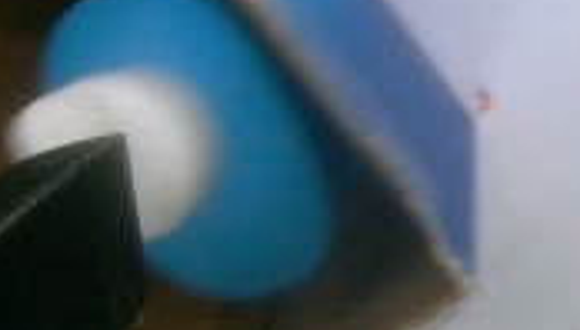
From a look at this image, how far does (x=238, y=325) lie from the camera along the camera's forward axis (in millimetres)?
251

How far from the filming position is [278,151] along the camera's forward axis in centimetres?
16.5

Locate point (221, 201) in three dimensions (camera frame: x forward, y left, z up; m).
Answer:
(0.164, 0.014, -0.008)

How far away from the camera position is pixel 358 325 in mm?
210

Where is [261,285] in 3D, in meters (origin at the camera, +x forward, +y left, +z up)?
(0.185, 0.006, -0.030)

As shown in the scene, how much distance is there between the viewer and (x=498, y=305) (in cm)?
34.5

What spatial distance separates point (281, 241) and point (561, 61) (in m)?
0.185

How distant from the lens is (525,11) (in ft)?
0.978

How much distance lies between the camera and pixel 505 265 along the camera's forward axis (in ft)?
1.107

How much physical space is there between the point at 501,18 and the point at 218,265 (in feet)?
0.610

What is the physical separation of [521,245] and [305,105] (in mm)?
200

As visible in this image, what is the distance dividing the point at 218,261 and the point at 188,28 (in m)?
0.054

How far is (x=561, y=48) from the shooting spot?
299 mm

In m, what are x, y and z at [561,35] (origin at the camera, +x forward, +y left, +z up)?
(0.297, -0.117, 0.056)

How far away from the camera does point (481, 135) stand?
12.59 inches

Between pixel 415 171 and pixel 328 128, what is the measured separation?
0.023m

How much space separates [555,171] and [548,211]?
2.0 centimetres

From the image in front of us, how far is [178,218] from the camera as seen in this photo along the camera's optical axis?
148 millimetres
